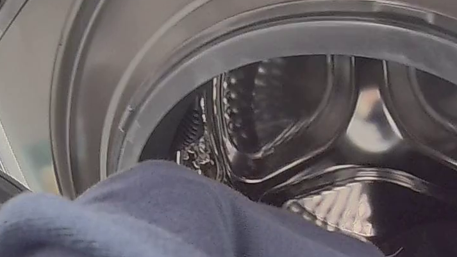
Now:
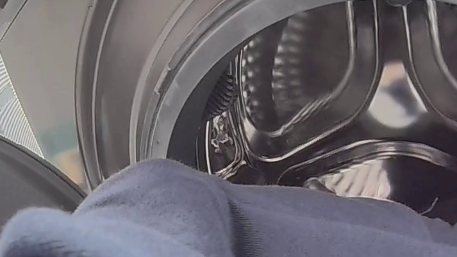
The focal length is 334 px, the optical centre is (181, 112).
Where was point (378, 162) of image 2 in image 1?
[358, 185]
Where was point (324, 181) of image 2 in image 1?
[304, 203]
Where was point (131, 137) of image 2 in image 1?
[102, 163]
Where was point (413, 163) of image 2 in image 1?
[390, 188]
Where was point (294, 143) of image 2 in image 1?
[274, 165]
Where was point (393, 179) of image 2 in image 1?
[373, 202]
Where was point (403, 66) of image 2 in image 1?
[379, 93]
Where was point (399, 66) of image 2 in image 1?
[375, 92]
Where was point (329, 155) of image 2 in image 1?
[308, 178]
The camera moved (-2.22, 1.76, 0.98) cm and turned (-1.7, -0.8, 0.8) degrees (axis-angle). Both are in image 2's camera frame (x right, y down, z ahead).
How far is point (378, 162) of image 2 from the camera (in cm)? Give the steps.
Same point in image 1: (358, 185)
Lens distortion: too large to triangulate
Depth by eye ≈ 40.6 cm
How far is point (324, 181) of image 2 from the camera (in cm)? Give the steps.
Same point in image 1: (304, 203)
Lens distortion: too large to triangulate
Depth by eye ≈ 46.9 cm
